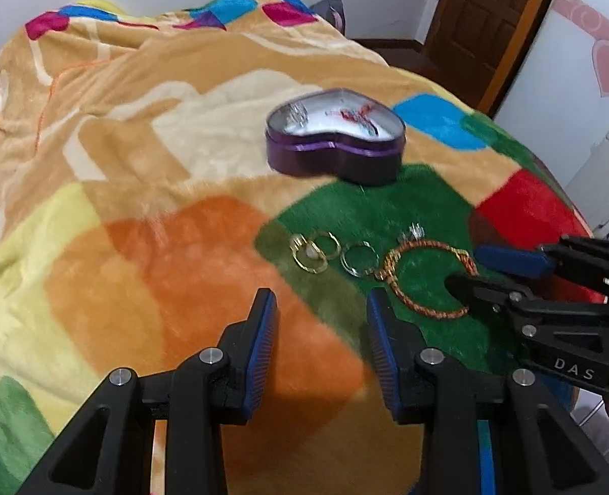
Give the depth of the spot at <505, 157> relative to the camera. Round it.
Roughly 26 centimeters from the viewpoint.
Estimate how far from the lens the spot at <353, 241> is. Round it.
Somewhere near 19 centimeters.
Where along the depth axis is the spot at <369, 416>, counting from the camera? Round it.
Roughly 12 centimeters.
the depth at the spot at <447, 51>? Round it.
About 166 centimeters from the camera.
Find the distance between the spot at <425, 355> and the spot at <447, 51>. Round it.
About 229 centimeters, straight-line.
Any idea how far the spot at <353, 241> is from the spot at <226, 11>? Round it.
Estimated: 71 centimeters.
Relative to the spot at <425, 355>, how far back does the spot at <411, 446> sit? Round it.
Around 3 centimeters deeper.
